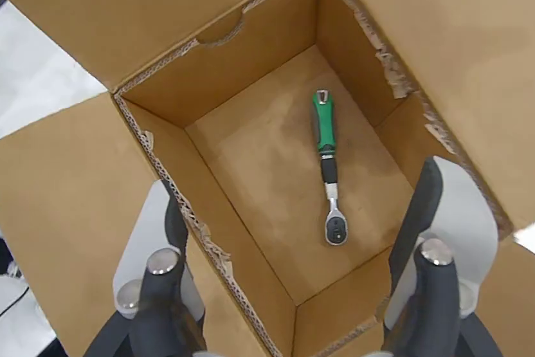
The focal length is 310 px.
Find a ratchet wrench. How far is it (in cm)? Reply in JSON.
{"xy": [328, 167], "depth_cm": 40.4}
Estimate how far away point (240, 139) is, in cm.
43.5
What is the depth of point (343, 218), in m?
0.397
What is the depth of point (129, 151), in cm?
26.9
